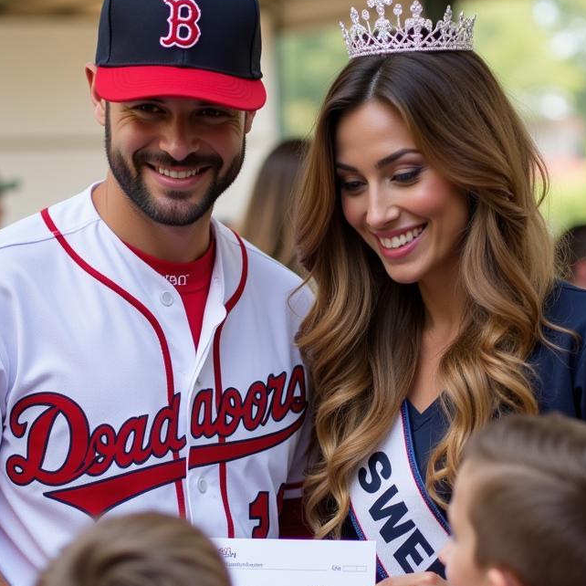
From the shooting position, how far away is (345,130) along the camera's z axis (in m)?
2.25

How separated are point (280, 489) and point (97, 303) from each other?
1.62 feet

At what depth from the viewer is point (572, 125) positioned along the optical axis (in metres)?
39.7

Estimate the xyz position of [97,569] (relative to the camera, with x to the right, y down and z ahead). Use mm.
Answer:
(-200, 283, 1268)

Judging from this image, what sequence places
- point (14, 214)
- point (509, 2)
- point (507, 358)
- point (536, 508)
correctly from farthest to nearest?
point (509, 2) → point (14, 214) → point (507, 358) → point (536, 508)

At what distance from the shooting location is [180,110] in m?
2.10

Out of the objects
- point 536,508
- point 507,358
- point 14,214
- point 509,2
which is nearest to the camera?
point 536,508

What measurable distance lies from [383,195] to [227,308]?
0.34 m

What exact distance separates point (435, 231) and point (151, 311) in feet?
1.67

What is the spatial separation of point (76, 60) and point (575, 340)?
10386mm

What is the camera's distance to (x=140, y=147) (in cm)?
210

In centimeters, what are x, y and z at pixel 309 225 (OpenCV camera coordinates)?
(3, -13, 239)

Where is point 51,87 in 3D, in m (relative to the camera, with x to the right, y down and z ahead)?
(-2.25, -1.92, 11.73)

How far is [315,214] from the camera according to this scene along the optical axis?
2363 mm

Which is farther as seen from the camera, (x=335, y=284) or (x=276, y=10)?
(x=276, y=10)

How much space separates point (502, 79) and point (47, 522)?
4.38 feet

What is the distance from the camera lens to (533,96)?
122ft

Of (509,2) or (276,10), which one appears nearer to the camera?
(276,10)

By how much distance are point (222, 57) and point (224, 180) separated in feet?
0.68

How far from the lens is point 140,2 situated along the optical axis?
84.1 inches

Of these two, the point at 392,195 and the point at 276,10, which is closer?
the point at 392,195

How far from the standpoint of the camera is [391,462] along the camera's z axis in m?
2.11

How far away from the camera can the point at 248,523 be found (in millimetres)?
2119
